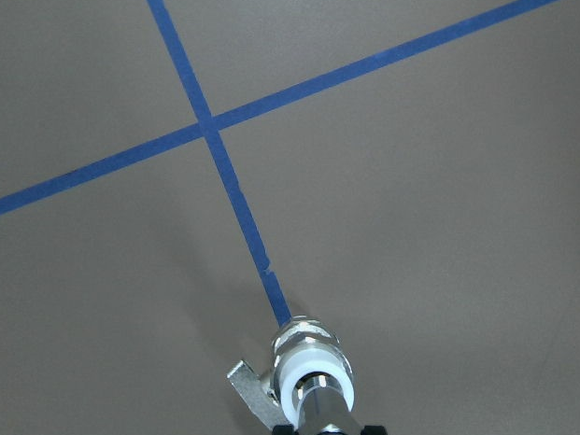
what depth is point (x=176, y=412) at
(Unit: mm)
284 millimeters
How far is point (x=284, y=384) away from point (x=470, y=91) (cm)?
22.8 centimeters
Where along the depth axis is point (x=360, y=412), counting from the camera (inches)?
11.4 inches
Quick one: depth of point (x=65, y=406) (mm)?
280 millimeters
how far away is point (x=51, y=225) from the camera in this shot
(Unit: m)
0.281 meters
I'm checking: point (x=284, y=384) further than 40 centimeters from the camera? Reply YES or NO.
NO
